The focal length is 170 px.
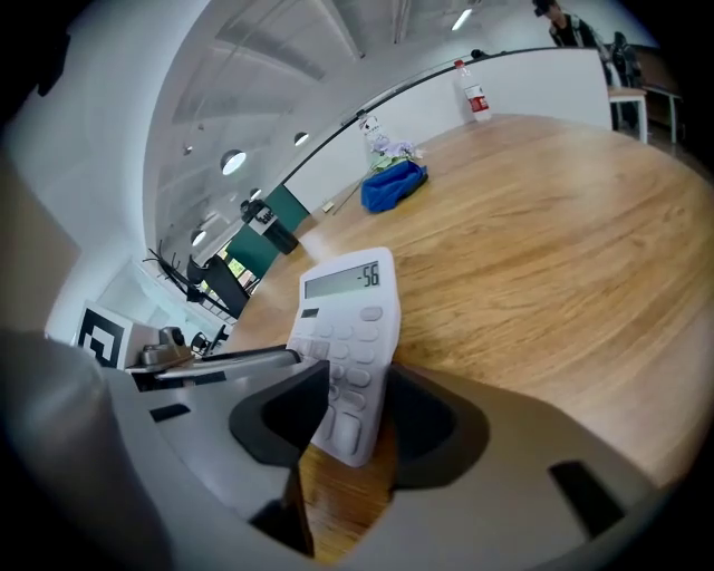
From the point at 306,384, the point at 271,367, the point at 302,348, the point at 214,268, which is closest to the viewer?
the point at 306,384

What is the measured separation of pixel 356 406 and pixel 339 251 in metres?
0.23

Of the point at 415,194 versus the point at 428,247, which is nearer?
the point at 428,247

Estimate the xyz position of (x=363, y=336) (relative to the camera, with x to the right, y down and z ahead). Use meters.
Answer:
(0.003, 0.036, 0.108)

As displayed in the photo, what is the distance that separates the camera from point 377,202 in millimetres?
275

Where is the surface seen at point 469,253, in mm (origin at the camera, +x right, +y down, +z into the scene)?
(94, -24, 127)

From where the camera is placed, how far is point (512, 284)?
0.294 ft

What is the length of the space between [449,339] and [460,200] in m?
0.17

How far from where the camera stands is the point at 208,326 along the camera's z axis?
2514 millimetres

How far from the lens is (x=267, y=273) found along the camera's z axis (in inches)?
21.45

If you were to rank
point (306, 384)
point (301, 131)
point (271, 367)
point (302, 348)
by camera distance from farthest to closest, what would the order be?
point (301, 131) → point (302, 348) → point (271, 367) → point (306, 384)

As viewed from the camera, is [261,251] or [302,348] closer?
[302,348]

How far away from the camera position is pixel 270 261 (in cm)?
105.4

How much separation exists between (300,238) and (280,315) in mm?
366

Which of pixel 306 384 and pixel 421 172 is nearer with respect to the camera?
pixel 306 384

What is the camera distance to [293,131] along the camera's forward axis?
4009 mm

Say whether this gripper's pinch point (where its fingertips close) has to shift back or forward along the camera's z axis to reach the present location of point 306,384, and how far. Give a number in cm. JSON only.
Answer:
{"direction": "back", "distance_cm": 3.2}

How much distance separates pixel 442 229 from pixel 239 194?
6.95 meters

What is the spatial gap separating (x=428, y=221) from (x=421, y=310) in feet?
0.39

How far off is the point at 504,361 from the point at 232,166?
366.2 centimetres

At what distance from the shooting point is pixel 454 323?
102 millimetres

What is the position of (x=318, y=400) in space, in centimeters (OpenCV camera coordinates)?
(-2.3, 6.8, 8.3)

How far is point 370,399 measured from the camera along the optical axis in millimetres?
93

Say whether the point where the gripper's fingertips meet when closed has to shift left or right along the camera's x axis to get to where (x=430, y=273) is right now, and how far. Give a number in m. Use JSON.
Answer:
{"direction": "right", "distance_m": 0.070}

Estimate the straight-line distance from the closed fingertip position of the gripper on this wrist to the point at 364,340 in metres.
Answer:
0.02

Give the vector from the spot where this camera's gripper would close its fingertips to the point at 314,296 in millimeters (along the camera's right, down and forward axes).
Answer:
(-36, -39, 53)

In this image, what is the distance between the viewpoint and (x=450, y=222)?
0.538ft
